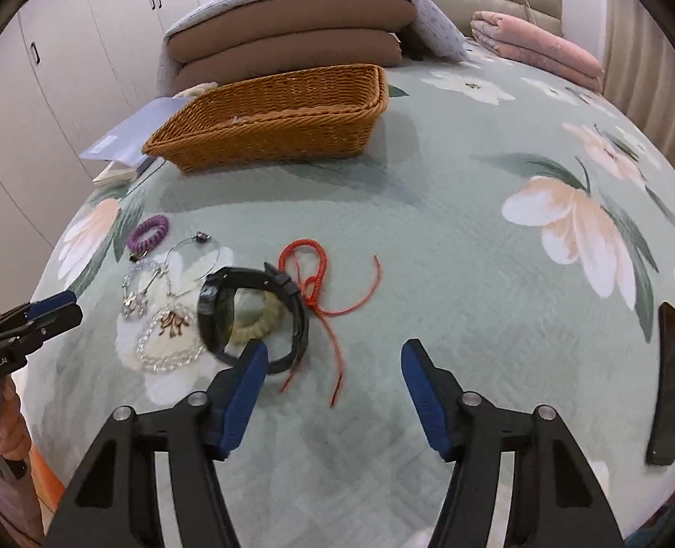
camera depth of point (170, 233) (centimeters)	24
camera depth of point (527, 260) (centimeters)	18
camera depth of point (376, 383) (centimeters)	15
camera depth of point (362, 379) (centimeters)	15
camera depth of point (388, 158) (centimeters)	26
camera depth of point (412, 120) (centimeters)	31
